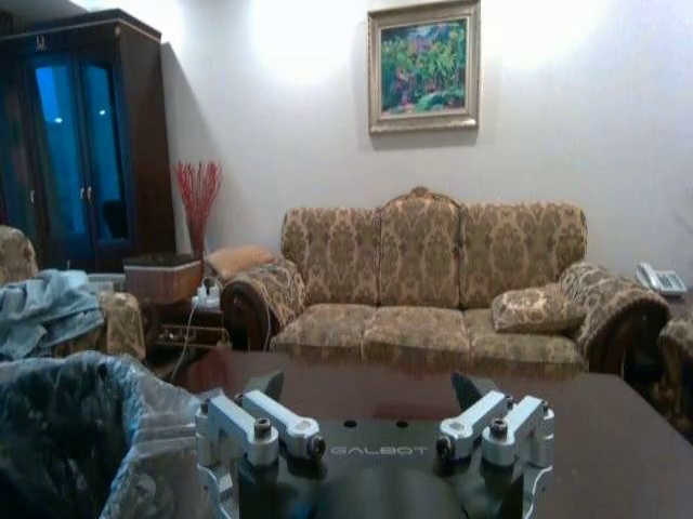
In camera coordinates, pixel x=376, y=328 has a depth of one hundred ninety-six centimetres.
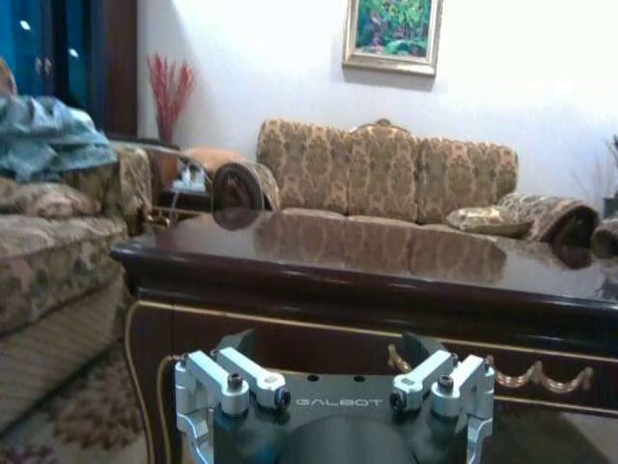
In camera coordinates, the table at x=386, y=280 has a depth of sixty-eight centimetres.
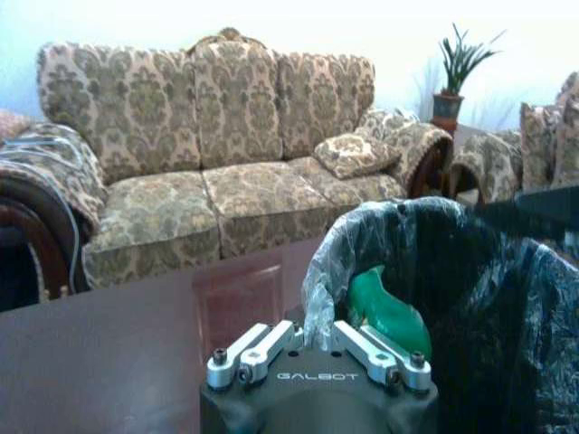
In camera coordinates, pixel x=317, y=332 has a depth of nineteen centimetres.
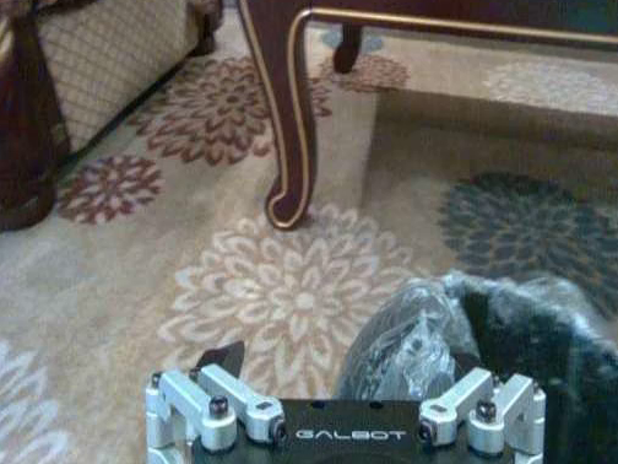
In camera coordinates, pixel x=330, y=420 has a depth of fourteen centimetres.
